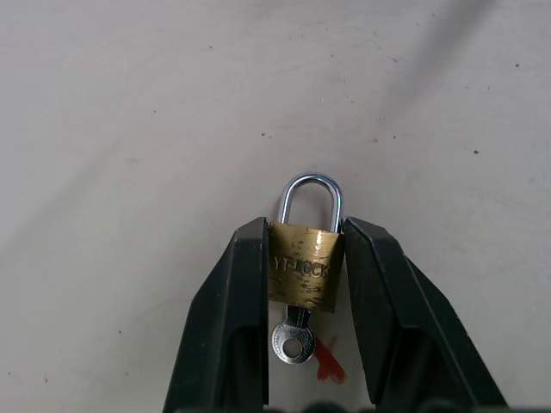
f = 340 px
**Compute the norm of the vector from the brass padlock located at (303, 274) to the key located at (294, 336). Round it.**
0.02 meters

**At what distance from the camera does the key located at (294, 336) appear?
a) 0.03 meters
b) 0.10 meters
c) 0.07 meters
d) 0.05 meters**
b

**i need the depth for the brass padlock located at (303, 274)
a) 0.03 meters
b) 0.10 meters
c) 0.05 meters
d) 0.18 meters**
b

